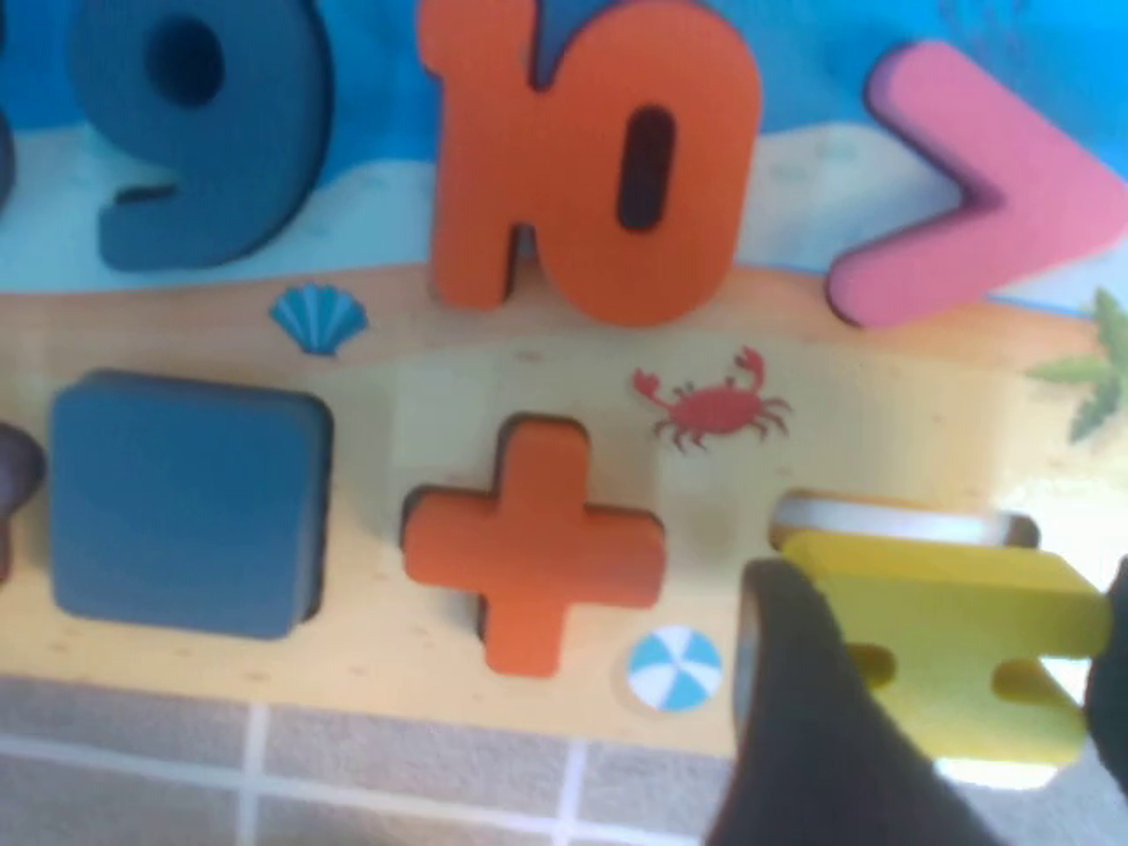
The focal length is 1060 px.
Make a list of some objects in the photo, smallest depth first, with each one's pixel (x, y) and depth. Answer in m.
- pink arrow-shaped piece: [1038, 201], 0.126 m
- orange number ten piece: [513, 152], 0.126 m
- blue number nine piece: [231, 97], 0.126 m
- blue square block: [185, 504], 0.139 m
- wooden puzzle board: [942, 415], 0.139 m
- orange plus-shaped piece: [534, 549], 0.140 m

